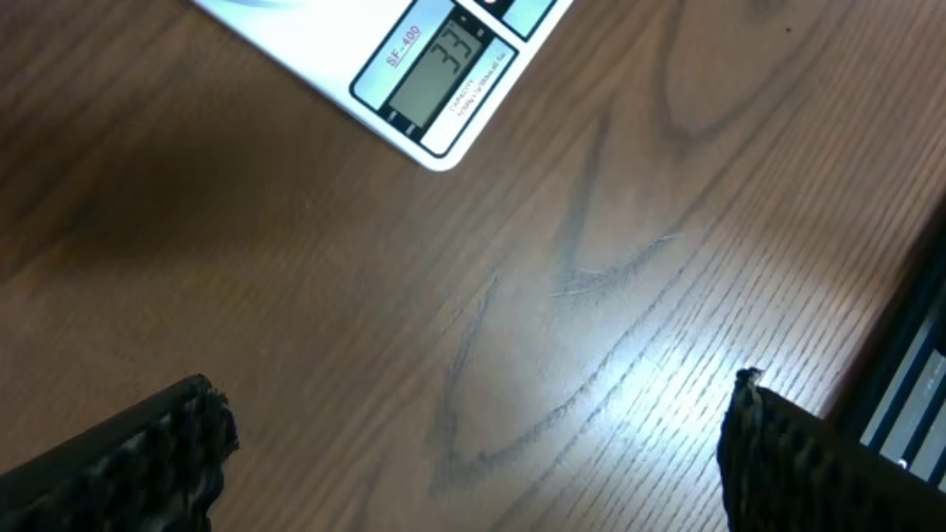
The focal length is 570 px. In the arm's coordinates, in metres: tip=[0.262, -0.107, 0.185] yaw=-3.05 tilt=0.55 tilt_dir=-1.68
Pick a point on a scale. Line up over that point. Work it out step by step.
Scale: pixel (409, 18)
Going straight down, the gripper lands at: (432, 313)
Gap right in the image ≈ -0.015 m
Gap up in the image ≈ 0.140 m
Image right, in the arm's axes = (cos(yaw), sin(yaw)) = (cos(-3.05), sin(-3.05)) = (-0.996, -0.091)
Image up, in the arm's axes = (-sin(yaw), cos(yaw)) = (0.091, -0.996)
Move = gap right × image right + gap up × image up = -0.015 × (-0.996, -0.091) + 0.140 × (0.091, -0.996) = (0.028, -0.138) m
New position = tip + move = (0.262, -0.107) + (0.028, -0.138) = (0.290, -0.245) m
Length of the move = √(0.028² + (-0.138)²) = 0.141 m
Lined up already (within 0.02 m)? 0.141 ≥ 0.02, so no
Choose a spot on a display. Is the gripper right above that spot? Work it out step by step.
Display: pixel (455, 46)
Going straight down, the gripper lands at: (432, 313)
Gap right in the image ≈ 0.008 m
Gap up in the image ≈ 0.129 m
Image right, in the arm's axes = (cos(yaw), sin(yaw)) = (cos(-3.05), sin(-3.05)) = (-0.996, -0.091)
Image up, in the arm's axes = (-sin(yaw), cos(yaw)) = (0.091, -0.996)
Move = gap right × image right + gap up × image up = 0.008 × (-0.996, -0.091) + 0.129 × (0.091, -0.996) = (0.004, -0.129) m
New position = tip + move = (0.262, -0.107) + (0.004, -0.129) = (0.266, -0.236) m
Length of the move = √(0.004² + (-0.129)²) = 0.129 m
Lined up (within 0.02 m)? 0.129 ≥ 0.02, so no
